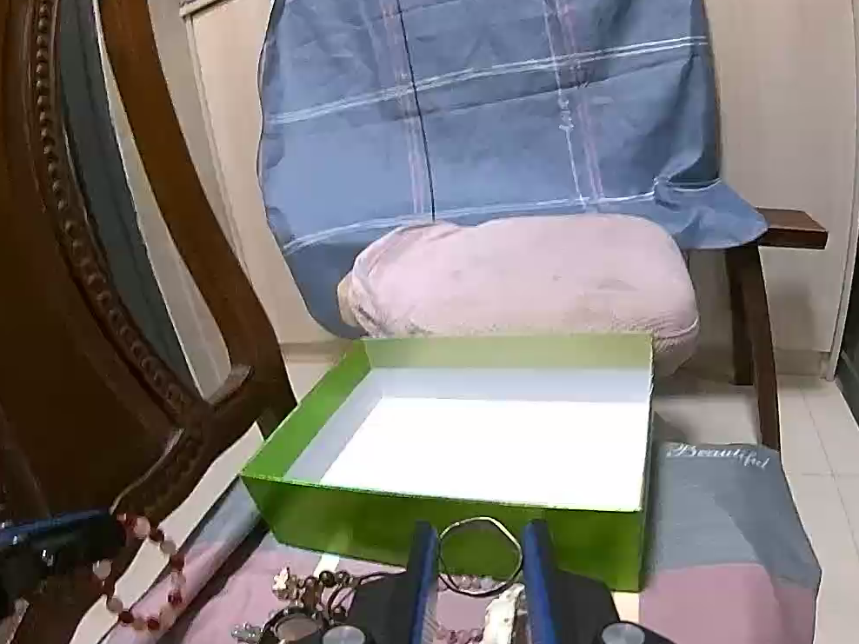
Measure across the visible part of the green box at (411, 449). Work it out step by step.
Actual size ≈ 29.4 cm
Opposite edges: (264, 442), (646, 462)
Size in the image = √((646 − 264)² + (462 − 442)²) = 383 px
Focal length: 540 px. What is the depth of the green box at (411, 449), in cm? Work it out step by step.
Depth = focal length × actual size / size in the image = 540 × 29.4 / 383 = 41.5 cm
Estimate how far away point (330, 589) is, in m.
0.343
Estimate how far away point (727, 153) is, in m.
0.927
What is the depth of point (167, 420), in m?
0.351
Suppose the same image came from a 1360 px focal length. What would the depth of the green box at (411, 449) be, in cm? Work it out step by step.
Depth = focal length × actual size / size in the image = 1360 × 29.4 / 383 = 104.4 cm
